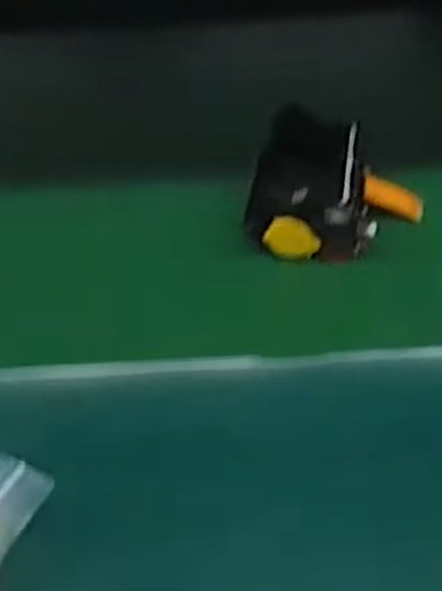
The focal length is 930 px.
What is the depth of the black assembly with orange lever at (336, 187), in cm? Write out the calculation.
Edges: (245, 204), (423, 204)
True size: about 8.3 cm
Size in pixels = 423 - 245 = 178 px
Distance = focal length * true size / size in pixels = 930 * 8.3 / 178 = 43.4 cm
